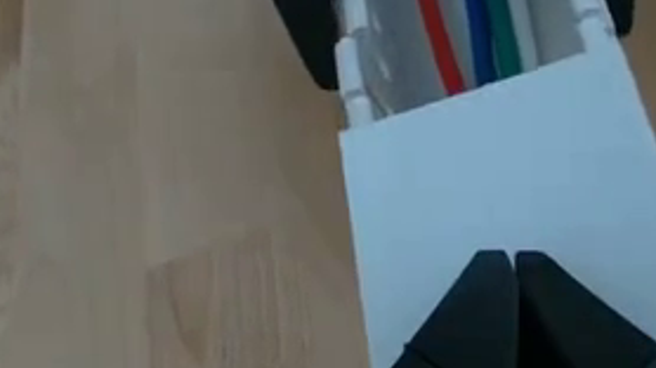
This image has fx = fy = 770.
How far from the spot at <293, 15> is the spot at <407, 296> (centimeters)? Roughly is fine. Straight-line distance, the spot at <407, 296> to the spot at <293, 15>: 6 centimeters.
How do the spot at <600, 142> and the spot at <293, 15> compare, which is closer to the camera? Depth-wise, of the spot at <600, 142> and the spot at <293, 15>, the nearer is the spot at <600, 142>.
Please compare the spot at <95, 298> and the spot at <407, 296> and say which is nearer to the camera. When the spot at <95, 298> and the spot at <407, 296> are compared by distance to the camera, the closer is the spot at <407, 296>.
